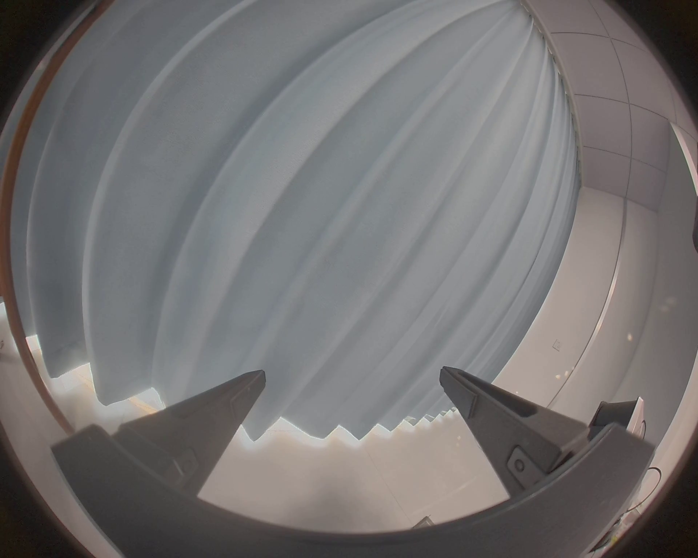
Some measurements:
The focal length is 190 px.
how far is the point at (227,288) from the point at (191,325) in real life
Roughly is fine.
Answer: Just about 7 cm.
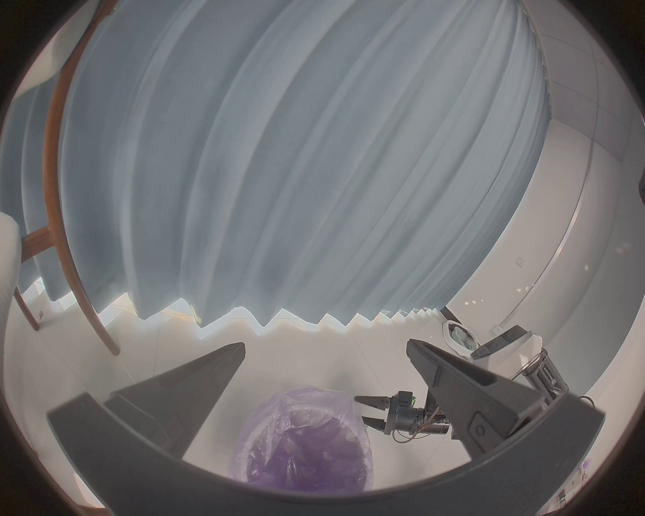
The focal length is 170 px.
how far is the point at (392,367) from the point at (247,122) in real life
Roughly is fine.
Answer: Just about 101 cm.
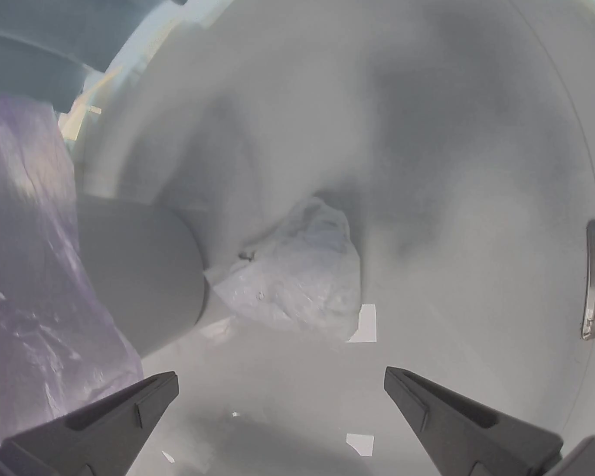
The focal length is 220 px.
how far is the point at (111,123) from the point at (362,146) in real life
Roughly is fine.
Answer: Just about 47 cm.
